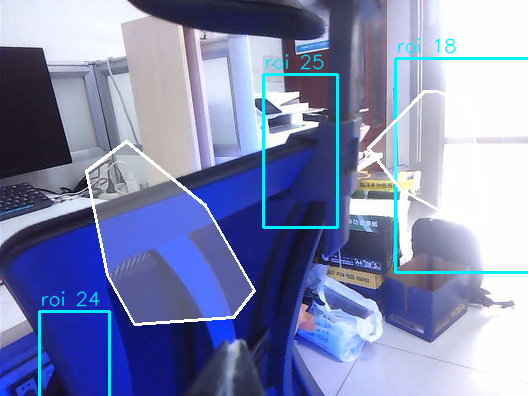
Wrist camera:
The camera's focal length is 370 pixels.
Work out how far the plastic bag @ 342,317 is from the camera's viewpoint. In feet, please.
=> 5.0 ft
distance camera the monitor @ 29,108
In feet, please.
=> 3.5 ft
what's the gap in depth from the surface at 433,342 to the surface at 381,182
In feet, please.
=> 0.9 ft
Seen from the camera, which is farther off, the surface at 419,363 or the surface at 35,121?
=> the surface at 419,363
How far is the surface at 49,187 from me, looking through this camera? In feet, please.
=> 3.9 ft
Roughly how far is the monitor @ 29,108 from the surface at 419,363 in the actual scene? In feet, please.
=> 5.0 ft
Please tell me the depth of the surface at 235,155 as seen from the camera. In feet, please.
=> 3.5 ft
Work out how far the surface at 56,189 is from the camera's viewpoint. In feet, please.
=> 4.0 ft
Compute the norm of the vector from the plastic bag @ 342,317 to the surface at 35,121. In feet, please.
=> 4.2 ft
